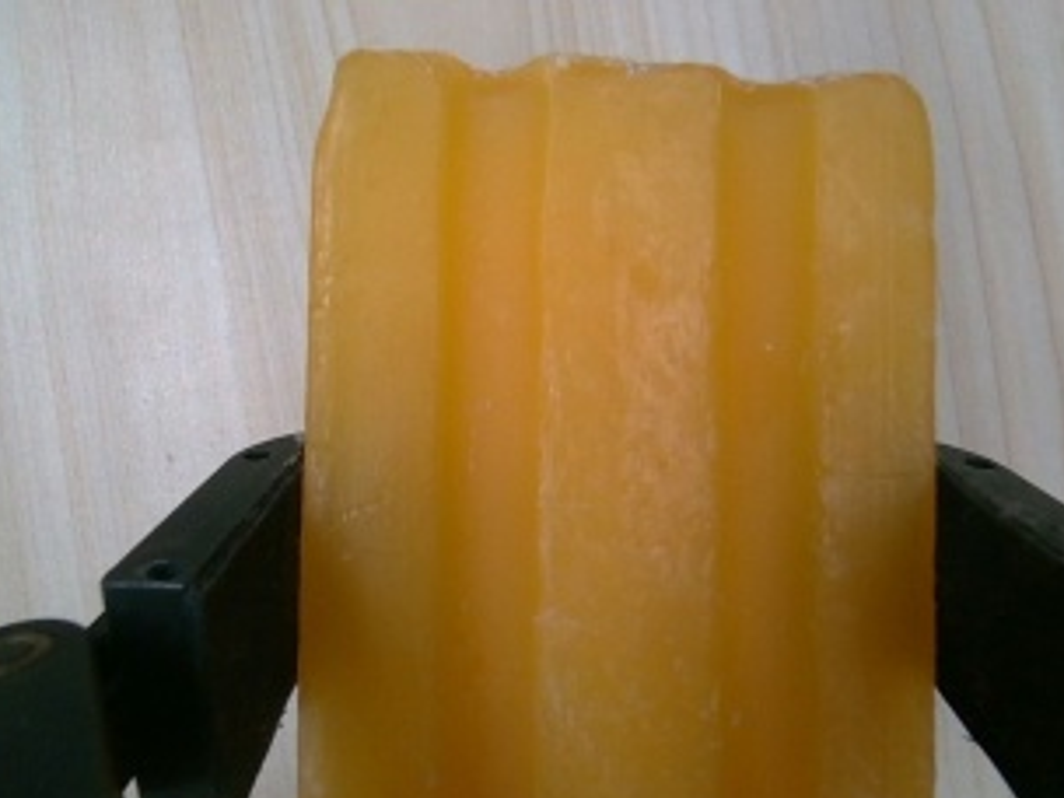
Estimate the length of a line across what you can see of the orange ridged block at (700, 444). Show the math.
Real size ~ 6.4 cm
Edge pixels: (309, 444), (932, 444)
Apparent size = 932 - 309 = 623 px
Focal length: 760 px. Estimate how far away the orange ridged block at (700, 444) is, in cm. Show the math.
Distance from the camera = focal length * real size / apparent size = 760 * 6.4 / 623 = 7.8 cm
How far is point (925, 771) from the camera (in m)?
0.076
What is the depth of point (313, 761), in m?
0.076
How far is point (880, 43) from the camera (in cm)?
17.3
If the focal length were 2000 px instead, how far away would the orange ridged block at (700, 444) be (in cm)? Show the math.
Distance from the camera = focal length * real size / apparent size = 2000 * 6.4 / 623 = 20.5 cm
